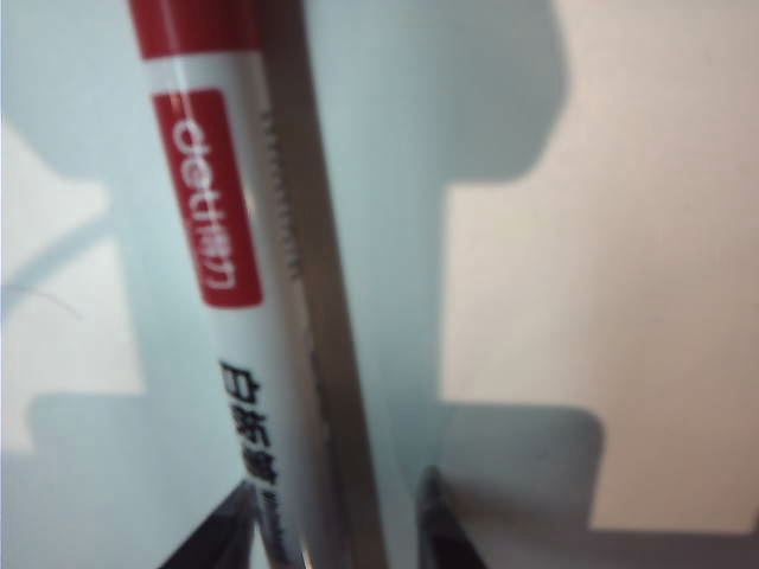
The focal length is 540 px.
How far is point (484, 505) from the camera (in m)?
0.105
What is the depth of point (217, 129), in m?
0.068
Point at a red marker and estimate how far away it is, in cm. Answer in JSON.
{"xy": [198, 44], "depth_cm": 6.5}
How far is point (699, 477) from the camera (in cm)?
9.9
